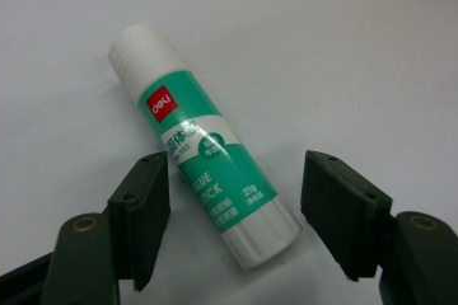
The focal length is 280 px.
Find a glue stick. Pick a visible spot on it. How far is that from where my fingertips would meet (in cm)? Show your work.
Where the fingertips would meet: at (238, 170), depth ≈ 11.4 cm
Glue stick: at (258, 226), depth ≈ 8.8 cm
Forward = object depth - fingertip depth = 8.8 - 11.4 = -2.6 cm
Right of the fingertips ≈ 0.4 cm
Down from the fingertips ≈ 1.6 cm
Straight-line distance = √(forward² + right² + down²) = √((-2.6)² + 0.4² + 1.6²) = 3.1 cm
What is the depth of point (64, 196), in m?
0.11
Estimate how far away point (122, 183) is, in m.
0.07
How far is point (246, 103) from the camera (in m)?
0.13
